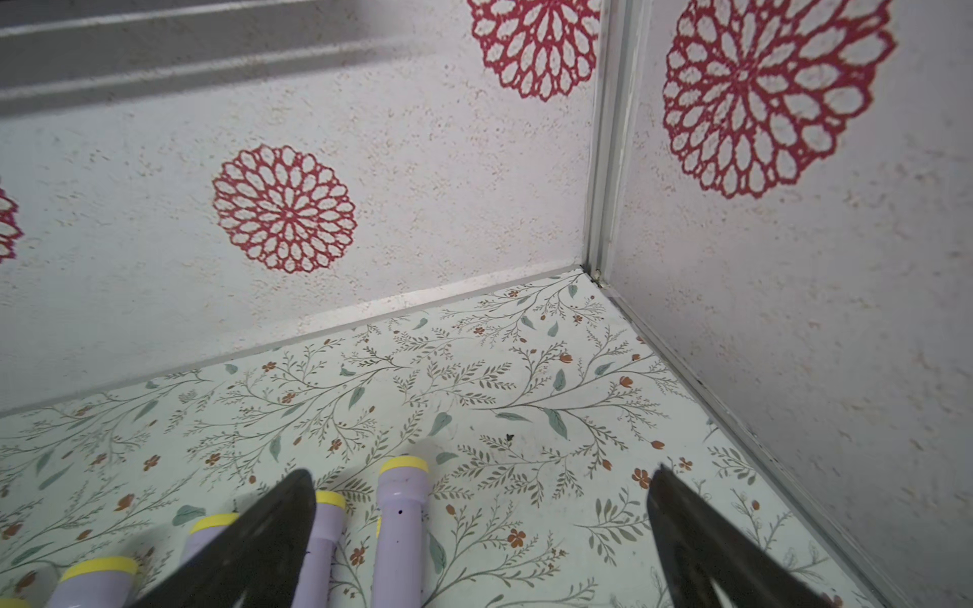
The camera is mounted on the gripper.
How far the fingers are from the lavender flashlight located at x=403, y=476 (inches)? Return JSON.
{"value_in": 9.4}
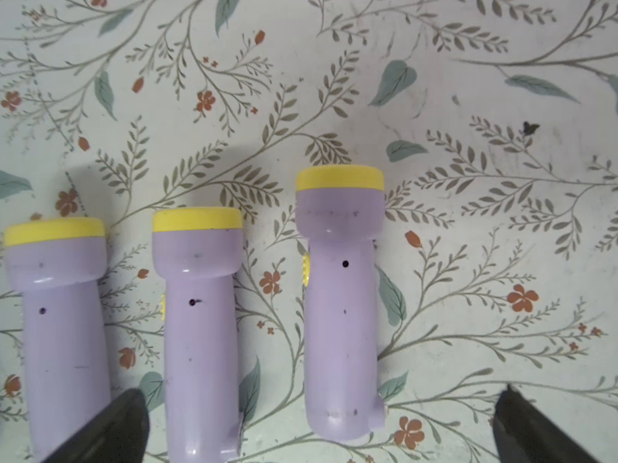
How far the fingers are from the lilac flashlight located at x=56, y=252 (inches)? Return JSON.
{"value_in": 6.6}
